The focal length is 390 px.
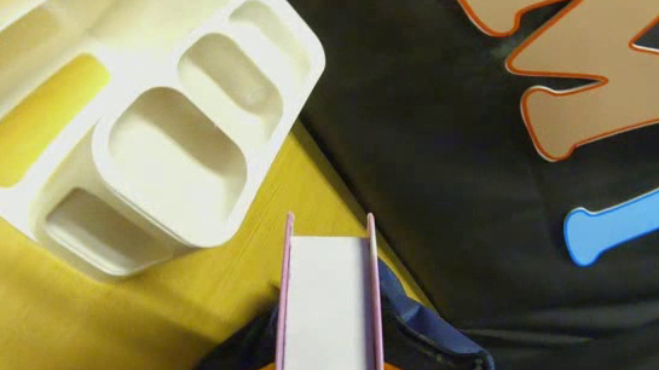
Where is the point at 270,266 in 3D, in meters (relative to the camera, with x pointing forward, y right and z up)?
(0.434, -0.069, -0.106)

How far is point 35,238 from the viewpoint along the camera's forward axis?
0.210m

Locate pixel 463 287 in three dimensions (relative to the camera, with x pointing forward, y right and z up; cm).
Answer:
(71.4, 26.7, -22.9)

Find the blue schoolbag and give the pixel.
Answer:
[451, 356]

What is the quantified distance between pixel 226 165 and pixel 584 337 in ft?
3.058

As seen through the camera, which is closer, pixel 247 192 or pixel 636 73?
pixel 247 192

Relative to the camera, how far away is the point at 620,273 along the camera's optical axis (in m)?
0.625

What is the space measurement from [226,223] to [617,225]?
65.6cm

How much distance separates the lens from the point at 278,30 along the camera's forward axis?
0.297 metres

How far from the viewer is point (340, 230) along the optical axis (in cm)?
61.5

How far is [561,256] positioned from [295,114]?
1.971 feet

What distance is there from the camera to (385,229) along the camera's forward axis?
67.9 cm

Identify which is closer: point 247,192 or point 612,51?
point 247,192

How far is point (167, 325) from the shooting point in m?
0.284

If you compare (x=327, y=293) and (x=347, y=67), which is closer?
(x=327, y=293)

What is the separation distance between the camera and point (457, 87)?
0.447 metres

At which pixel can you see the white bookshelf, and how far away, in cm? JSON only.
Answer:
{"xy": [96, 58], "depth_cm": 31.0}

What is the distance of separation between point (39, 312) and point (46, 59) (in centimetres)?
23.3

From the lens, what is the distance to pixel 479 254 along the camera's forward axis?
65.2 centimetres
